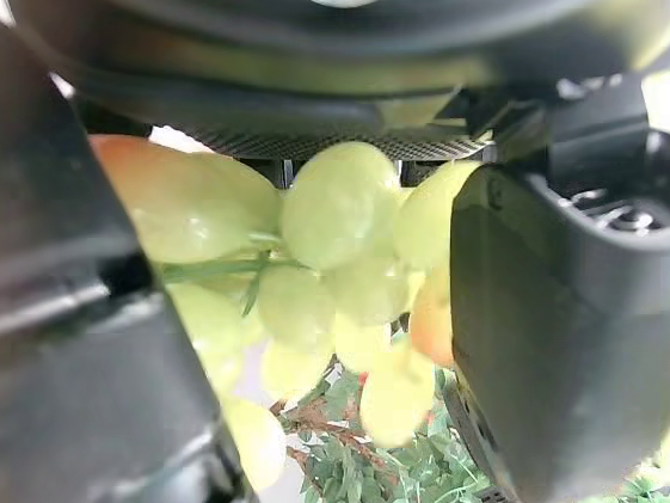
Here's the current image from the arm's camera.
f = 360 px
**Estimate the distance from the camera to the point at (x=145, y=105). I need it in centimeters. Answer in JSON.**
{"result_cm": 5.8}

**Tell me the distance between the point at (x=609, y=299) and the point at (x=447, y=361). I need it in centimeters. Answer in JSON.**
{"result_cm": 5.1}

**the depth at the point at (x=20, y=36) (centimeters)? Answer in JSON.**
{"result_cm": 4.7}

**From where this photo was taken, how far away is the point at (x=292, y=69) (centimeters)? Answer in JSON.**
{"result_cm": 5.0}

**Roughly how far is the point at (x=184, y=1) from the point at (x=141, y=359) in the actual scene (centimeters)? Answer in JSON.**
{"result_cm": 4.5}

